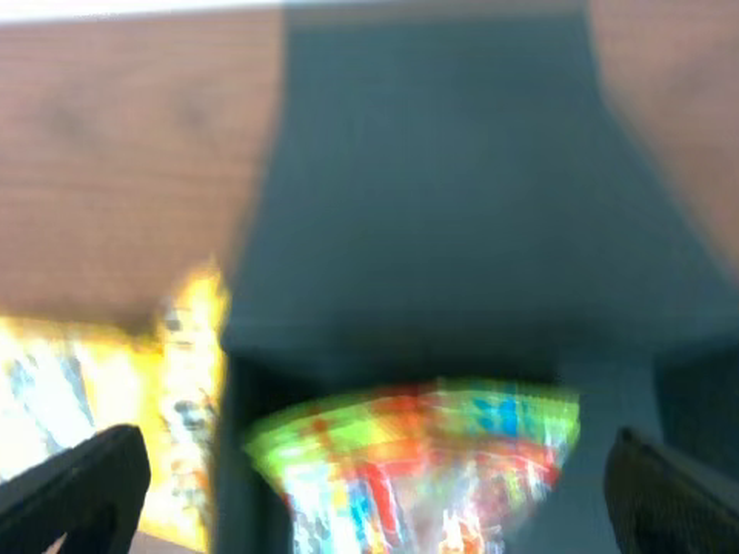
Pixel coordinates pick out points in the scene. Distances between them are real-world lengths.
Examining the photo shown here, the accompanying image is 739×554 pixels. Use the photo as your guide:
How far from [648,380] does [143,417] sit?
239 millimetres

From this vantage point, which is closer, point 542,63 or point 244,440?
point 244,440

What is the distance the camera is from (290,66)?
12.55 inches

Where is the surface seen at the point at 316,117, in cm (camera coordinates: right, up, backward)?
(-3.0, 9.1, -28.5)

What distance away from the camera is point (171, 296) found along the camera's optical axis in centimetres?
27.7

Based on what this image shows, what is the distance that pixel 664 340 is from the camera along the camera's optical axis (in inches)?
7.84

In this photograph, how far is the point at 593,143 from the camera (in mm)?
251

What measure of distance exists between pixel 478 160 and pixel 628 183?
69 mm

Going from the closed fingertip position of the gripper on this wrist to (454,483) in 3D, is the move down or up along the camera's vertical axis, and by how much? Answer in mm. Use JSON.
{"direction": "down", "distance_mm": 53}

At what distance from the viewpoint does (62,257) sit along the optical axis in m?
0.29

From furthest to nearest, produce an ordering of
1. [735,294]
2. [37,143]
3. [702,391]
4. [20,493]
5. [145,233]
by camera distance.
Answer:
[37,143] > [145,233] > [702,391] > [735,294] > [20,493]

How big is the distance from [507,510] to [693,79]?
0.907ft

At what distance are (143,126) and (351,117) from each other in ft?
0.44

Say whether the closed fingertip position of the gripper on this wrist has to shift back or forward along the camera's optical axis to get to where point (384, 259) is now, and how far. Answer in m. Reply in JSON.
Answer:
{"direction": "forward", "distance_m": 0.106}

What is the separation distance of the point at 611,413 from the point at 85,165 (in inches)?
12.96

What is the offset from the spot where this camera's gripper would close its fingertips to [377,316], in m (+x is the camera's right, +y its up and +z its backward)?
(0.003, 0.020, -0.087)

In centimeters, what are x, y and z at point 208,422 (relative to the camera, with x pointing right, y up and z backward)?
(-7.1, -6.4, -22.1)

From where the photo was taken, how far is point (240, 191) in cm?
29.5

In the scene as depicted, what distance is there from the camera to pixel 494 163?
243 millimetres

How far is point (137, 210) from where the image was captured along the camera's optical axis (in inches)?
11.62

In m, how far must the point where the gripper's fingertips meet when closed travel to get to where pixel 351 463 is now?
0.12

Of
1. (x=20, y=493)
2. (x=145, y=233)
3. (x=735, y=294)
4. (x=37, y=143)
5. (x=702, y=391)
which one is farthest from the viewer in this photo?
(x=37, y=143)

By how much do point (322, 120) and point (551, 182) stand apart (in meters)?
0.13

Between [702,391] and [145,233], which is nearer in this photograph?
[702,391]

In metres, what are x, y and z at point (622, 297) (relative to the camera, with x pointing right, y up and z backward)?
(0.092, -0.008, -0.181)

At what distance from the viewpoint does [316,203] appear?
22.9 cm

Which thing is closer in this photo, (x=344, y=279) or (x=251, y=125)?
(x=344, y=279)
